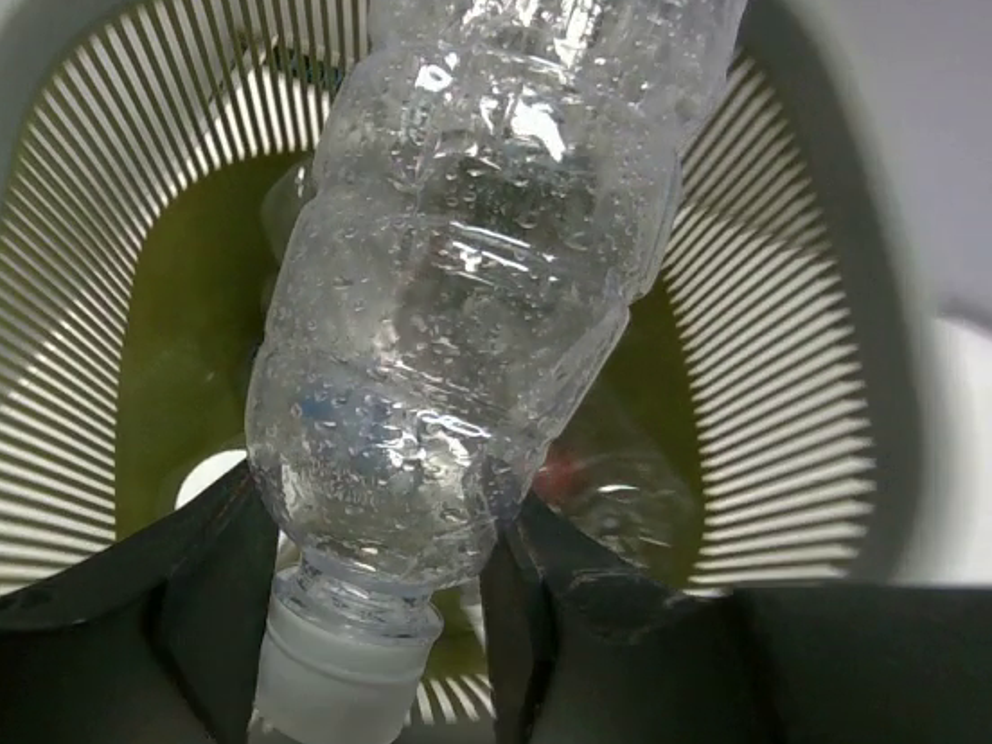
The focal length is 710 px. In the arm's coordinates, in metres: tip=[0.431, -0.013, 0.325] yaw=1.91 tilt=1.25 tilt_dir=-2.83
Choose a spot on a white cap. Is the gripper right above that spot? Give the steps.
White cap: pixel (338, 692)
Spot straight below the gripper: (378, 472)
Error right in the picture ≈ -0.007 m
Error up in the picture ≈ -0.043 m
Picture right, in the arm's axes = (cos(yaw), sin(yaw)) = (cos(1.91), sin(1.91)) = (-0.333, 0.943)
Picture up, in the arm's axes = (-sin(yaw), cos(yaw)) = (-0.943, -0.333)
Move = error right × picture right + error up × picture up = -0.007 × (-0.333, 0.943) + (-0.043) × (-0.943, -0.333) = (0.043, 0.008) m
Target = tip + move = (0.431, -0.013) + (0.043, 0.008) = (0.474, -0.005) m
Length of the move = √(0.043² + 0.008²) = 0.044 m
Lined up (within 0.02 m)? 0.044 ≥ 0.02, so no
